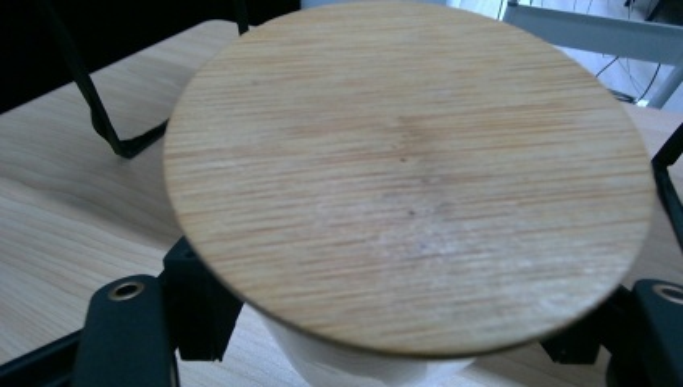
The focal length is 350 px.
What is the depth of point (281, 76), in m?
0.083
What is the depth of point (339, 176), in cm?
6.7
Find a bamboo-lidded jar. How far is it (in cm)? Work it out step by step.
Pixel: (406, 171)
Edge pixels: (167, 130), (647, 226)
Span in pixels = √((647 − 167)² + (226 − 130)²) = 490 px
Real span ≈ 9.4 cm
Distance = focal length × real span ÷ span in pixels = 350 × 9.4 ÷ 490 = 6.7 cm
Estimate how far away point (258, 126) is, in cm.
7.4
